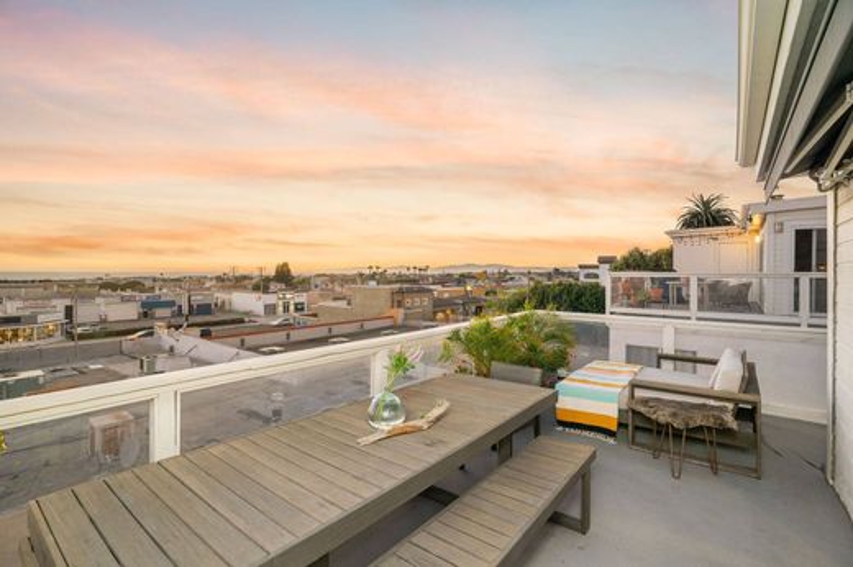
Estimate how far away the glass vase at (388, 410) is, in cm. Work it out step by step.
Endpoints: (385, 390), (385, 430)
True size ≈ 22.5 cm
Size in pixels = 430 - 390 = 40 px
Focal length ≈ 410 px
Depth = focal length · true size / size in pixels = 410 · 22.5 / 40 = 230.6 cm
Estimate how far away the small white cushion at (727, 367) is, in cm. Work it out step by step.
Endpoints: (728, 347), (728, 391)
True size ≈ 37.3 cm
Size in pixels = 391 - 347 = 44 px
Depth = focal length · true size / size in pixels = 410 · 37.3 / 44 = 347.6 cm
